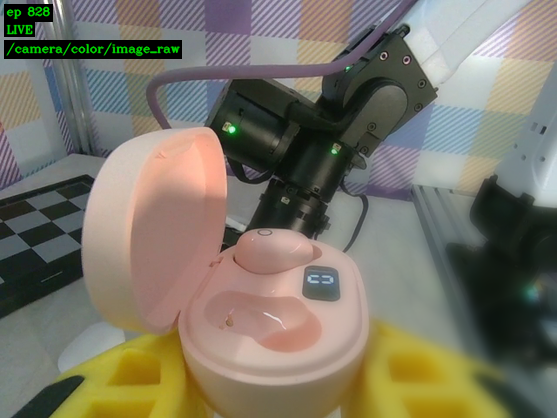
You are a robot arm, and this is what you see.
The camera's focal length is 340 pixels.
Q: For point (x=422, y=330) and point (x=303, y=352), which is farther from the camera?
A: point (x=422, y=330)
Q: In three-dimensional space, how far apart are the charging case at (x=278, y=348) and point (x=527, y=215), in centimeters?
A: 36.2 cm
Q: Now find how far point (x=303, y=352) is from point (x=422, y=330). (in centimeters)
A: 37.2 cm
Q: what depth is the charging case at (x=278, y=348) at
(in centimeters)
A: 6.4 cm
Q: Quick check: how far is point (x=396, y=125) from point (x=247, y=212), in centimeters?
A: 34.9 cm
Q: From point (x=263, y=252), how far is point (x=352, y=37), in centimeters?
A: 62.4 cm
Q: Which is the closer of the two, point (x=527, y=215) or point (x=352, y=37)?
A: point (x=527, y=215)
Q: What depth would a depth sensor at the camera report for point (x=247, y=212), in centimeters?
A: 57.1 cm
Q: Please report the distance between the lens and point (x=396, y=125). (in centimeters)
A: 25.7 cm
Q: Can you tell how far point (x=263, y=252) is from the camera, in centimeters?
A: 8.4 cm
